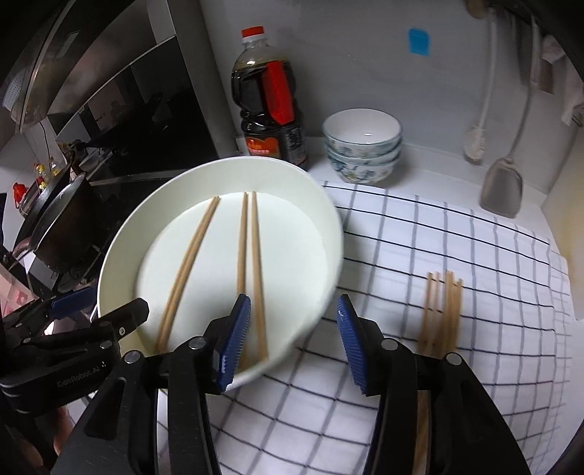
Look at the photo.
Seen from the camera, the spot at (302,188) lies further off than the spot at (322,410) by about 8.7 centimetres.
The distance from the camera to the checked cloth located at (438,238) is 25.7 centimetres.
Between the spot at (162,197) and the spot at (234,380), the lens is nearest to the spot at (234,380).
Of the spot at (231,118) and the spot at (453,98), the one nearer the lens is the spot at (453,98).
From the look of it, the spot at (219,168) is 29.7 centimetres from the camera.
The straight-line distance between the spot at (219,168) and the checked cloth located at (438,238) is 32.1 centimetres.
